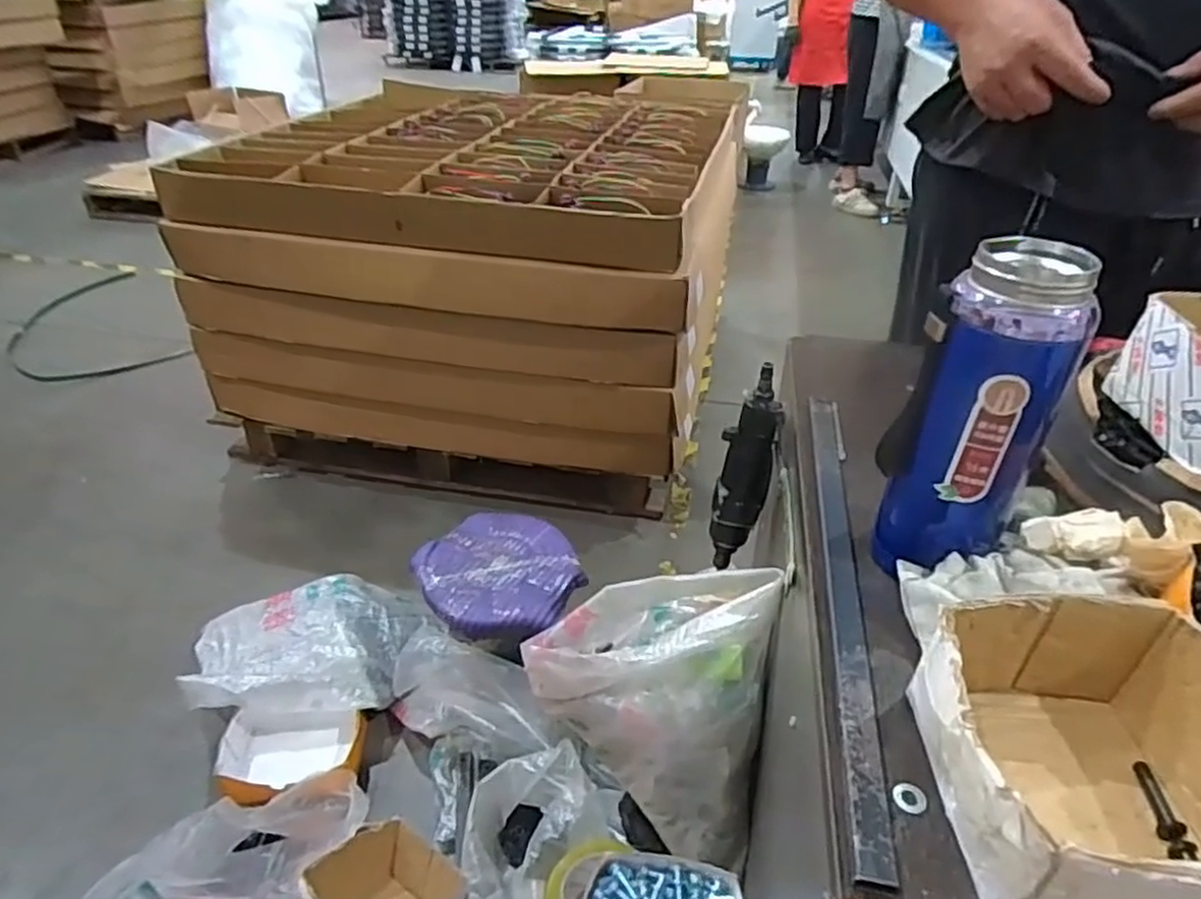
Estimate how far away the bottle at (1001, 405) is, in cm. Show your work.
Edges: (1045, 238), (889, 574)
Real size across the view ≈ 23.3 cm
Size in the image = sqrt((1045 - 889)^2 + (574 - 238)^2) = 370 px
Focal length ≈ 720 px
Depth = focal length * real size / size in the image = 720 * 23.3 / 370 = 45.3 cm
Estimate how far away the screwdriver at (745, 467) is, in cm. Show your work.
Edges: (763, 363), (727, 568)
Real size across the view ≈ 21.4 cm
Size in the image = sqrt((763 - 727)^2 + (568 - 363)^2) = 208 px
Depth = focal length * real size / size in the image = 720 * 21.4 / 208 = 74.1 cm
